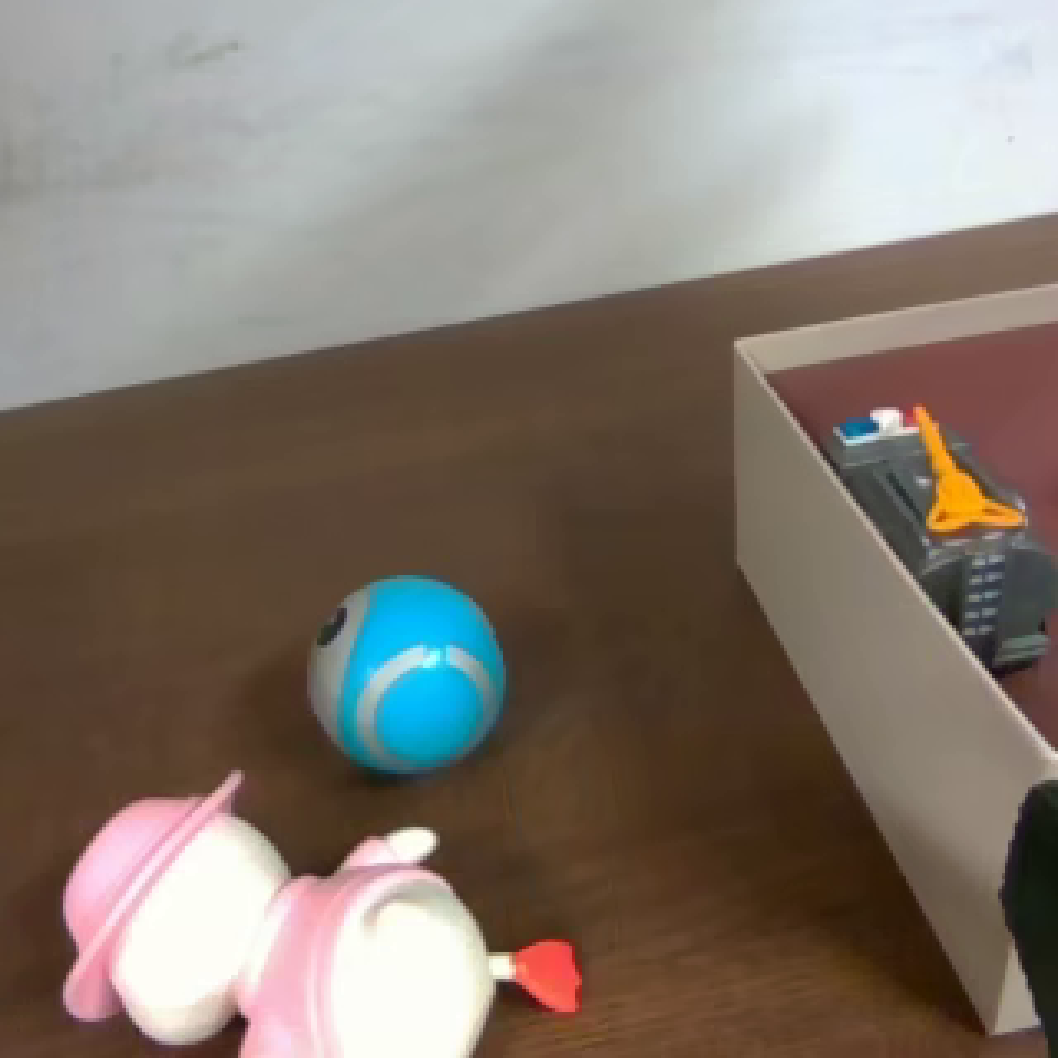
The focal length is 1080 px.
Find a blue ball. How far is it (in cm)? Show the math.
Pixel: (411, 682)
Endpoints: (312, 676), (504, 676)
Size in pixels = 504 − 312 = 192 px
Physical size ≈ 5.5 cm
Distance = focal length × physical size / size in pixels = 1080 × 5.5 / 192 = 30.9 cm
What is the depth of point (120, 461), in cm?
54.3
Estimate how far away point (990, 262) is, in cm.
61.6
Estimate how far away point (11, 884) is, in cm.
31.9
